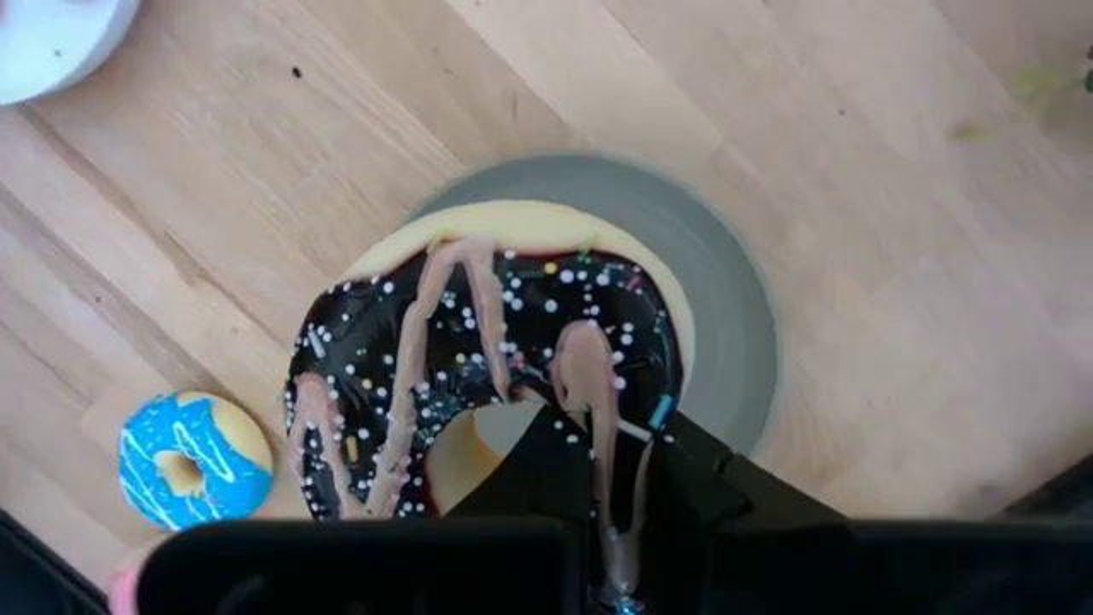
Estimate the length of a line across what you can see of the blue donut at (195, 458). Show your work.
Actual size ≈ 8.0 cm
Edges: (120, 473), (267, 443)
Size in pixels = √((267 - 120)² + (473 - 443)²) = 150 px
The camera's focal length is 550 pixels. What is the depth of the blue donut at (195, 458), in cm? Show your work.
Distance = focal length × actual size / size in pixels = 550 × 8.0 / 150 = 29.3 cm
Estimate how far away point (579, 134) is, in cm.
25.9
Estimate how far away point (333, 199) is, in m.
0.282
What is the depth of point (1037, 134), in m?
0.235
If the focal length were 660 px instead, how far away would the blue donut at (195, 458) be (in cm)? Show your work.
Distance = focal length × actual size / size in pixels = 660 × 8.0 / 150 = 35.2 cm
